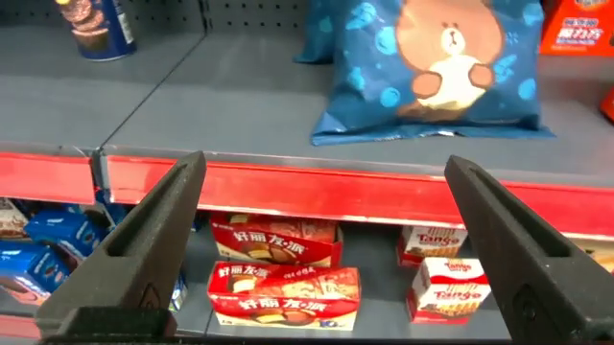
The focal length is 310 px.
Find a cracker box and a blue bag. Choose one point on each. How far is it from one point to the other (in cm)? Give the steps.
Cracker box: at (284, 296), depth ≈ 49.5 cm
Blue bag: at (436, 57), depth ≈ 24.0 cm
Gap in the image plane ≈ 31.5 cm
Depth gap = 49.5 − 24.0 = 25.5 cm
Straight-line distance = √(gap in the image plane² + depth gap²) = √(31.5² + 25.5²) = 40.5 cm
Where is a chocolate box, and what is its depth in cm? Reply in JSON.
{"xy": [451, 287], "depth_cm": 49.6}
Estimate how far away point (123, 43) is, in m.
0.401
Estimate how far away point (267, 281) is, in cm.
51.0
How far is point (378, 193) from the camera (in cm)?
25.7
